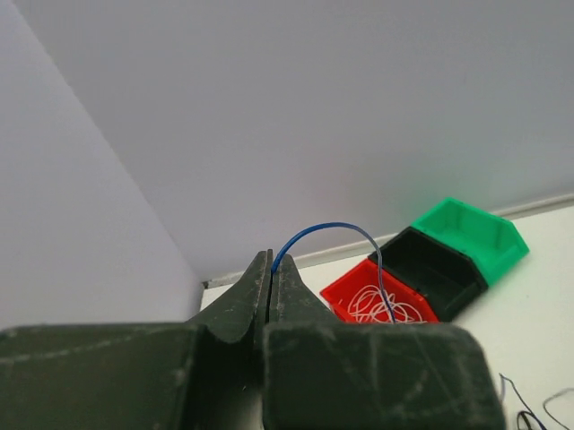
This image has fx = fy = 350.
Tell me how far into the scene the point at (404, 204) sits, measured from the camera.

Around 77.9 centimetres.

Which has the larger distance to the camera, the point at (560, 58) or the point at (283, 266)?

The point at (560, 58).

How far from the camera would you say the point at (86, 44) is?

Around 54.7 centimetres.

In this picture, how far from the camera is the point at (434, 306)?

Around 60.4 centimetres.

